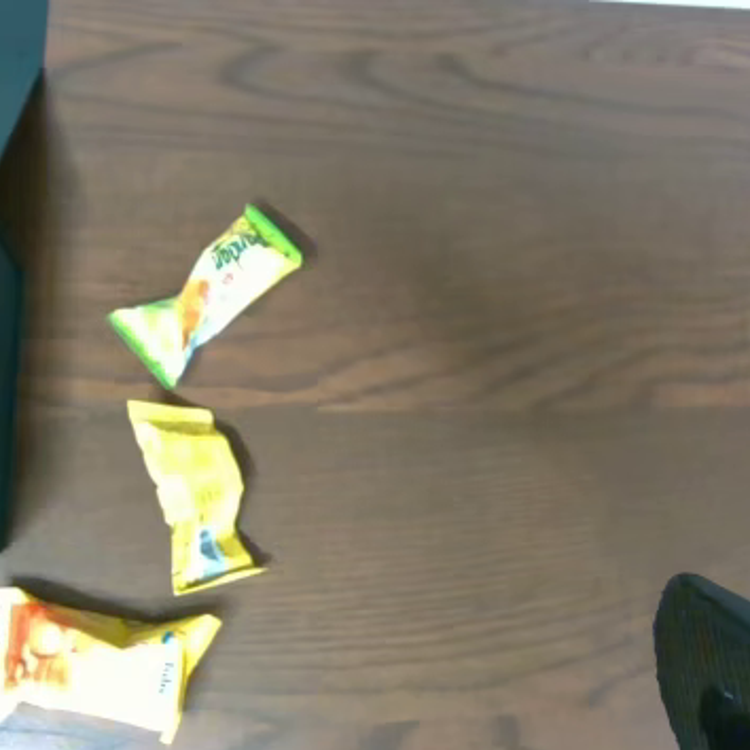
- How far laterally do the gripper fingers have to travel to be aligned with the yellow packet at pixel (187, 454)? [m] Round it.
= 0.07 left
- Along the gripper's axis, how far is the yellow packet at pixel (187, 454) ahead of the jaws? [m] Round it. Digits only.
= 0.26
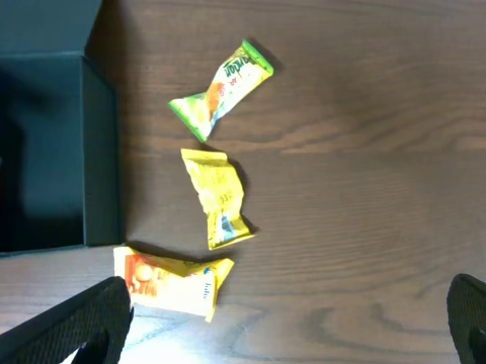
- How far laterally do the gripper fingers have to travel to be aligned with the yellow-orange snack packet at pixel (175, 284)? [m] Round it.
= 0.11 left
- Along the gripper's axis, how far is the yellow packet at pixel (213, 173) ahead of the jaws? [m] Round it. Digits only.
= 0.25
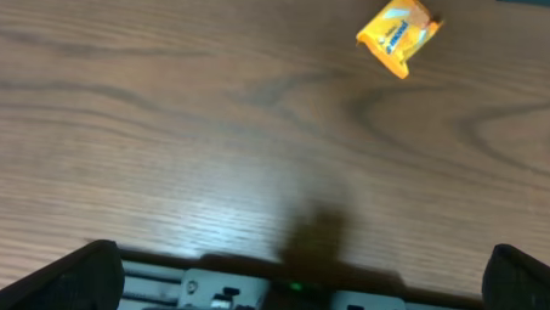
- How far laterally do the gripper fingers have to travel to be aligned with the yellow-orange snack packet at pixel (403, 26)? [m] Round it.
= 0.10 right
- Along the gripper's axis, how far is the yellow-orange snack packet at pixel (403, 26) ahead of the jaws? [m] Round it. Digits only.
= 0.31
